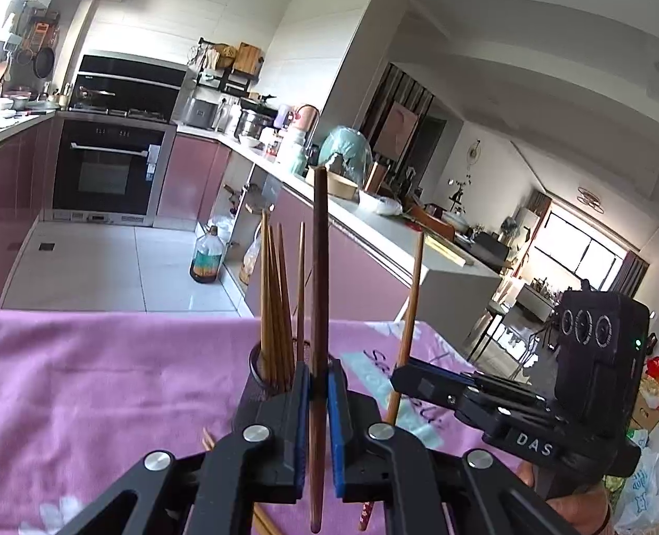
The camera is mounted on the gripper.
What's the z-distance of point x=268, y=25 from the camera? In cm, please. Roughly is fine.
220 centimetres.

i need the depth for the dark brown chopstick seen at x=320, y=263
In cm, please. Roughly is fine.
13 centimetres.

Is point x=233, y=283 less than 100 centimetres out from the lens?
No.

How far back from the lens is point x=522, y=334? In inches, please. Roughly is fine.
145 inches.

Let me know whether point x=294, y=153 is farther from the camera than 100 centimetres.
Yes.

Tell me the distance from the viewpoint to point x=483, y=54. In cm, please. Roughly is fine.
193 centimetres.

